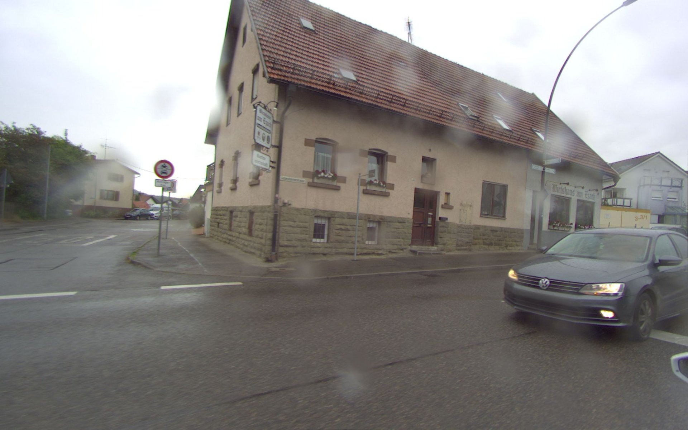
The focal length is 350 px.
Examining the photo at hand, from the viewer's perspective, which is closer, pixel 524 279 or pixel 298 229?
pixel 524 279

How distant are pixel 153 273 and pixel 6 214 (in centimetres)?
2475

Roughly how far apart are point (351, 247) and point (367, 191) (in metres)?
2.01

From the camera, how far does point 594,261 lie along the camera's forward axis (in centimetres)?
459

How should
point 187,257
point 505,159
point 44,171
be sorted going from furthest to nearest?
point 44,171 > point 505,159 > point 187,257

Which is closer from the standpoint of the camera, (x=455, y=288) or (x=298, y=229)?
(x=455, y=288)

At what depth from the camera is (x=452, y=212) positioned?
15.0 m

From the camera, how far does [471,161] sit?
50.7 feet

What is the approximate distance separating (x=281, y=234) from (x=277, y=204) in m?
0.93

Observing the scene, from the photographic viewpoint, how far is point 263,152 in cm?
1155

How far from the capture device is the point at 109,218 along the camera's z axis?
150 ft

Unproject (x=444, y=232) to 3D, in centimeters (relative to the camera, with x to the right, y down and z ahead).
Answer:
(406, 58, 1471)

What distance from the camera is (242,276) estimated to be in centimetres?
839

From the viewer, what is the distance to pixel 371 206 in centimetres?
1284

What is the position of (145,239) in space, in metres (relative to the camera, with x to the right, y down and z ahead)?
(-9.24, 0.96, 16.22)

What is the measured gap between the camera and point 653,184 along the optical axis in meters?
44.1

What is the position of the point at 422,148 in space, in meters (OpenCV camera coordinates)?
(3.02, -2.63, 14.02)

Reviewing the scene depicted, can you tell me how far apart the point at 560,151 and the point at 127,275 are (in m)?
20.1

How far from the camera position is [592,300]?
455 centimetres

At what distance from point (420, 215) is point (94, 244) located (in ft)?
43.9

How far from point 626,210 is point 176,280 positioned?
4086cm

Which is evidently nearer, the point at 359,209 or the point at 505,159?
the point at 359,209

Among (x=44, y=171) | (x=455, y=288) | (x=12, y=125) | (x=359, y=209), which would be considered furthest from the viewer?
(x=12, y=125)
